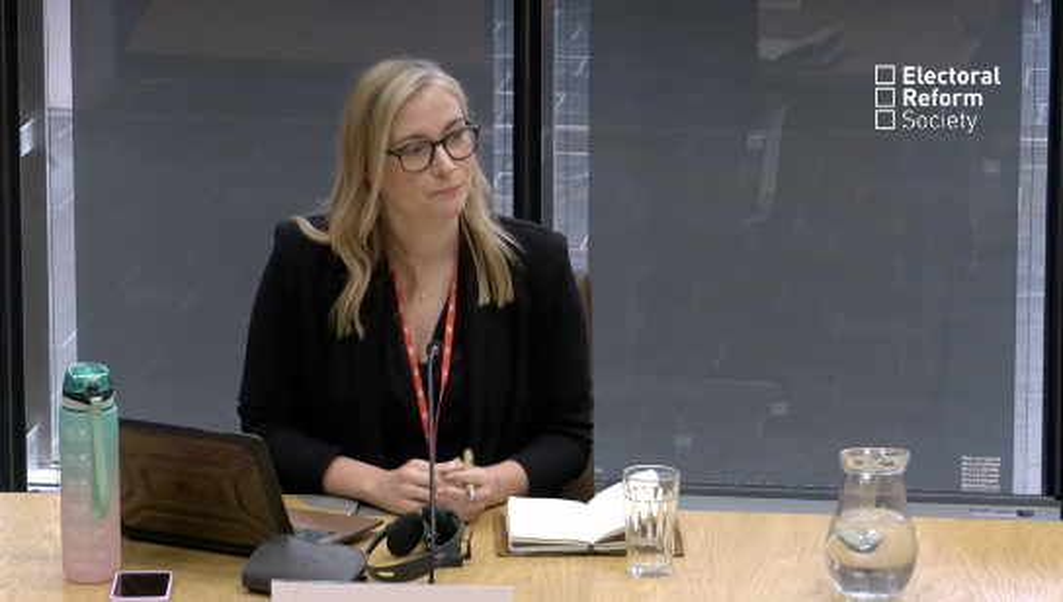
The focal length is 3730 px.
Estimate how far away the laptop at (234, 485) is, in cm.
460.9
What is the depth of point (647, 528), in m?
4.543
